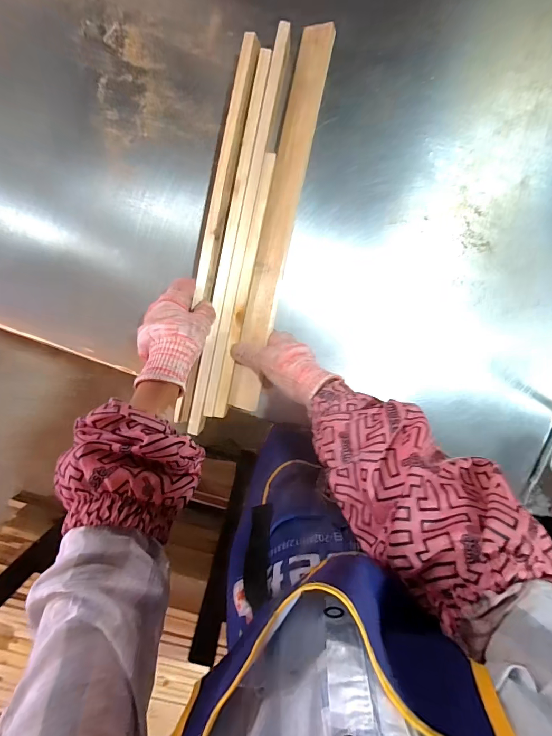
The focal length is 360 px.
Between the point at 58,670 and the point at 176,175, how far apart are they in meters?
0.53

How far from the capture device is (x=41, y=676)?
217mm

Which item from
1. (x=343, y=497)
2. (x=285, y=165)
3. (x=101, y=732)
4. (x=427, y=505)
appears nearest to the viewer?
(x=101, y=732)

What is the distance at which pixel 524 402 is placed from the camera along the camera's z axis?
0.52m

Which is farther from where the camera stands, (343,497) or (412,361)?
(412,361)

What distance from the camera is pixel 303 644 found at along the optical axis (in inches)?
8.62

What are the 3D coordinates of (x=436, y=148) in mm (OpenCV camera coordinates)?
(218, -299, 491)

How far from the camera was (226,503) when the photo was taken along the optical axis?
0.89 m

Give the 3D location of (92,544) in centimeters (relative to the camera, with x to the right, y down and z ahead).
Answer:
(-14.4, 13.9, 28.4)

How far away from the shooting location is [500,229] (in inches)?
19.47

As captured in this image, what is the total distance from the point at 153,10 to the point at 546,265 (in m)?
0.63

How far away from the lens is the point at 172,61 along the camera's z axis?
1.578 ft

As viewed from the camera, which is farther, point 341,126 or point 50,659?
point 341,126

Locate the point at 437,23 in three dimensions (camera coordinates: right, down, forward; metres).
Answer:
(0.214, -0.455, 0.476)

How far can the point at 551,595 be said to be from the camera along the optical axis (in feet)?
0.72

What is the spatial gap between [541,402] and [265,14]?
2.139 ft

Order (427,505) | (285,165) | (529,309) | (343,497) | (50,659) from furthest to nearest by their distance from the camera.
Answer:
(529,309)
(285,165)
(343,497)
(427,505)
(50,659)

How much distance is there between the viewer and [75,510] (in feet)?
0.99

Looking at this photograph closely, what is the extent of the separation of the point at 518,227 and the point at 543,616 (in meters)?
0.48

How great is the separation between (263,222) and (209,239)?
0.07 meters

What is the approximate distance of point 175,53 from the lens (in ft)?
1.58

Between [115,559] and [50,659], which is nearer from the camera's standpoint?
[50,659]

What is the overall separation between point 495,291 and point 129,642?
0.56 metres
